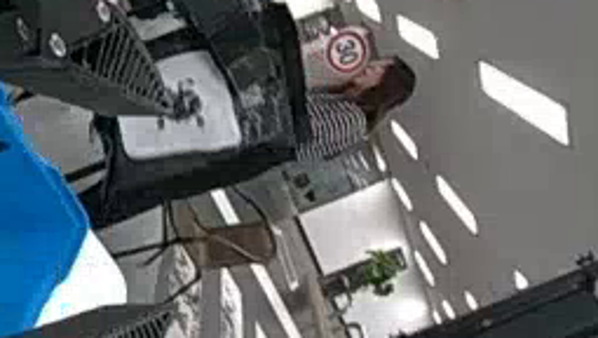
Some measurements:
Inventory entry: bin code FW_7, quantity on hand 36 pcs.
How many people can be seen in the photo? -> Just one person
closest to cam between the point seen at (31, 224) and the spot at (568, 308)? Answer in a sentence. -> Looking at the point seen at (31, 224) and the spot at (568, 308), the camera sits closer to the point seen at (31, 224).
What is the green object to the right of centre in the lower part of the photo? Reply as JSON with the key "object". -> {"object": "plant"}
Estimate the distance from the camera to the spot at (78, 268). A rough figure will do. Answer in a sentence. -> The spot at (78, 268) appears at a camera distance of 0.7 m.
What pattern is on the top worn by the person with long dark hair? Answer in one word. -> Stripes
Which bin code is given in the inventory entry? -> The bin code in the entry is FW_7.
